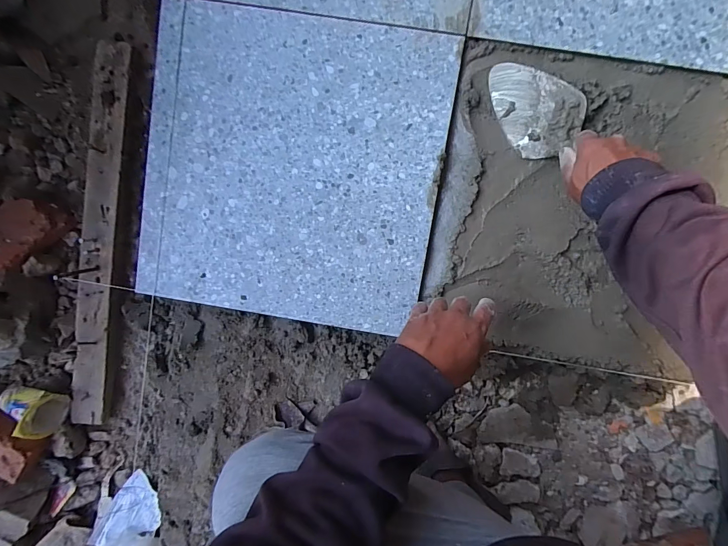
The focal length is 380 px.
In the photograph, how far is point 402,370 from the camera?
1.009 ft

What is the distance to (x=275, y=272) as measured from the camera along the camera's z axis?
1.707 feet

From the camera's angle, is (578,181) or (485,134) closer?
(578,181)

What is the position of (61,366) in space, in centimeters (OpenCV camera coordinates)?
(-51.8, 16.0, 64.0)

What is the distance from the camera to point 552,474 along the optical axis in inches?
23.70

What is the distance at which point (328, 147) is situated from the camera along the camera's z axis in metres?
0.504

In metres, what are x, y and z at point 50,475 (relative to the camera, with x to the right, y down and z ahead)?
(-0.539, 0.348, 0.637)

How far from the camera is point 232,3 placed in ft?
1.611

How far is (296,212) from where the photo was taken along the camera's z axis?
1.685 ft

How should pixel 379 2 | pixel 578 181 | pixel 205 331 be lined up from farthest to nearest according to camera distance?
1. pixel 205 331
2. pixel 379 2
3. pixel 578 181

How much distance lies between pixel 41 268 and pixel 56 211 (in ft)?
0.304

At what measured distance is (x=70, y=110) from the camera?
2.019 ft

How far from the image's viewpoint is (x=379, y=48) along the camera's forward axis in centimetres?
49.0

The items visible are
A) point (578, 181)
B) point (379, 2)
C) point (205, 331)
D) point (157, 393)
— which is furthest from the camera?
point (157, 393)

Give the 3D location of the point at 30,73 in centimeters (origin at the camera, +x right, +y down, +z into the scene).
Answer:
(-51.4, -30.7, 59.0)

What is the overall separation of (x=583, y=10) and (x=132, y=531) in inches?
41.27

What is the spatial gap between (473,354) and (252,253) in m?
0.328

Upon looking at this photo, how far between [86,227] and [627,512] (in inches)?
38.10

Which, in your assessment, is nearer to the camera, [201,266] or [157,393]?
[201,266]

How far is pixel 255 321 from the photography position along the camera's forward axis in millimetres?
548

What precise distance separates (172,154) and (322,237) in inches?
9.05

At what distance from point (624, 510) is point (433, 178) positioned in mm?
590

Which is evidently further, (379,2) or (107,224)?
(107,224)
